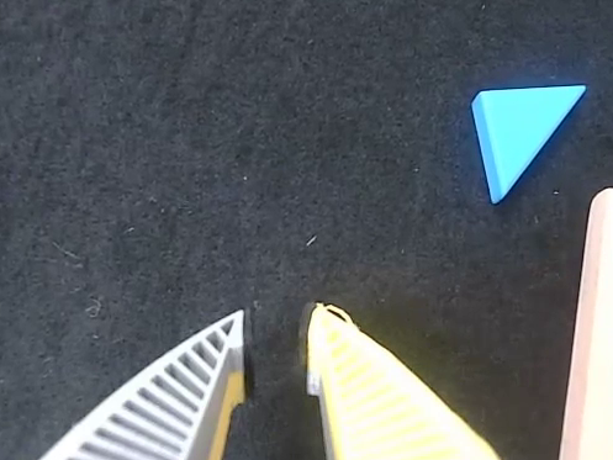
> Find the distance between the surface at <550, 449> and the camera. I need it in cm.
Somewhere near 14.9cm.
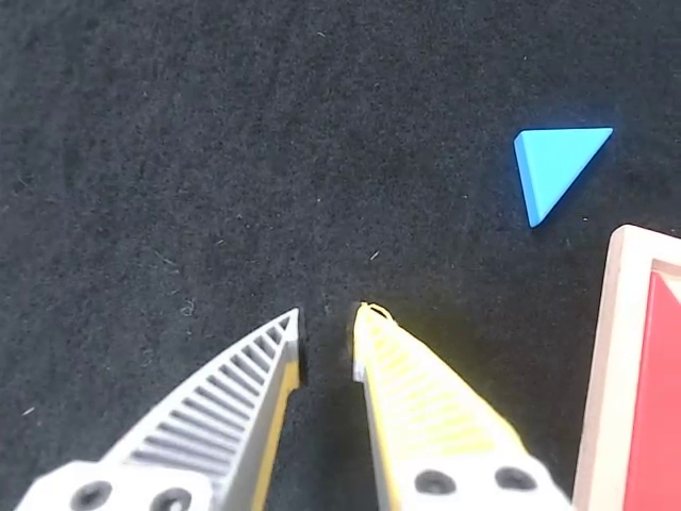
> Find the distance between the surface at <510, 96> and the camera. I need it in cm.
Somewhere near 18.2cm.
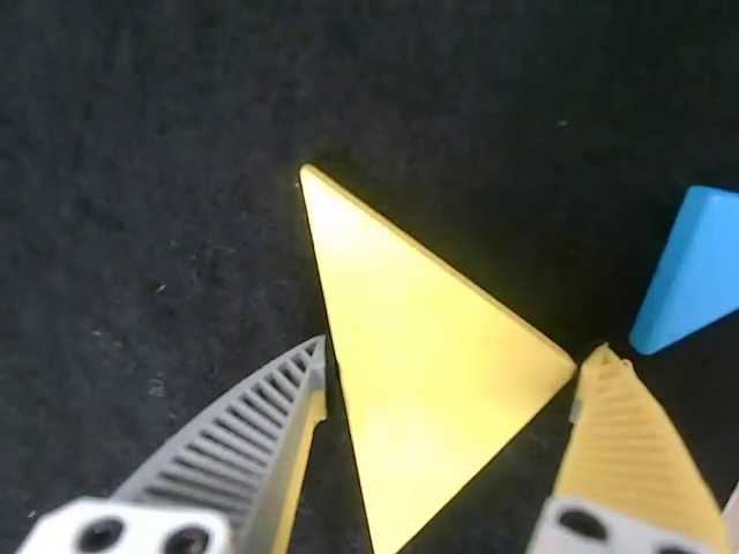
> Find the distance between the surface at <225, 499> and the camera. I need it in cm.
Somewhere near 8.0cm.
